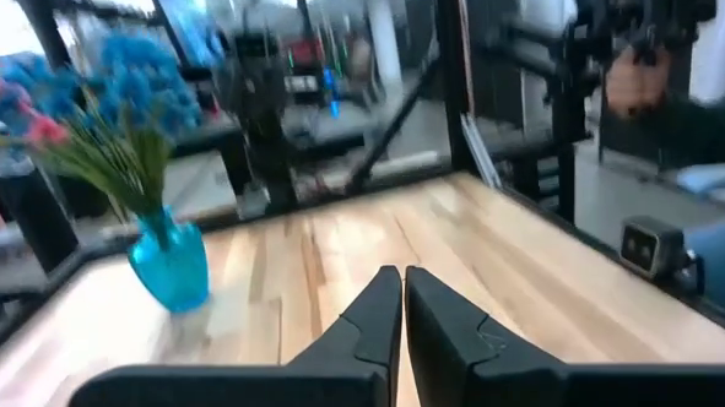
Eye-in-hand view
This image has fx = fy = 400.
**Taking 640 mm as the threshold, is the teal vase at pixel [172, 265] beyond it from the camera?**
nope

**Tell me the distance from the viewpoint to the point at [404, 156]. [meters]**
0.858 m

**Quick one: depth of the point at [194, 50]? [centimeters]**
97.3 cm

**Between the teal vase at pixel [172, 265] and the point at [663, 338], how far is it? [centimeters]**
50.5 cm

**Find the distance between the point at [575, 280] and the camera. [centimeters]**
40.6 cm

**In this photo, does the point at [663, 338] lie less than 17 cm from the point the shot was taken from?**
nope

